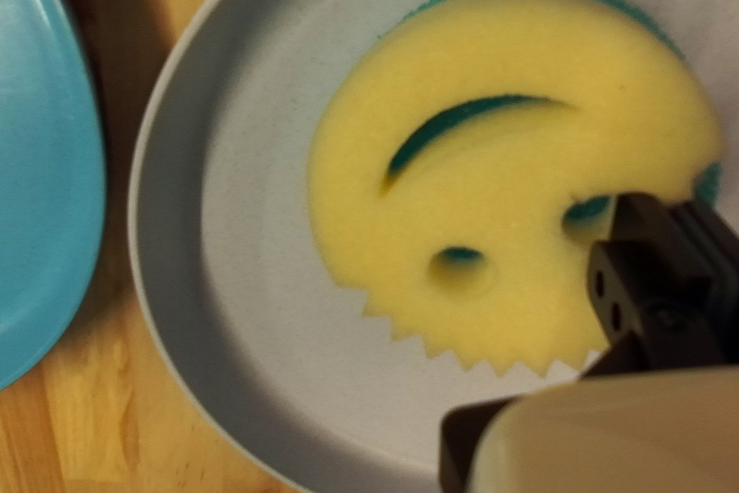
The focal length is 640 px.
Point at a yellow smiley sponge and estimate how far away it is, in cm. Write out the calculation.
Position in the image: (522, 108)
Edge pixels: (397, 337), (605, 0)
Span in the image = √((605 - 397)² + (337 - 0)²) = 396 px
Real span ≈ 9.5 cm
Distance = focal length · real span / span in the image = 640 · 9.5 / 396 = 15.4 cm
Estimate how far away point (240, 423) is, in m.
0.237
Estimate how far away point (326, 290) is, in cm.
22.7
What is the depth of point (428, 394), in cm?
25.2
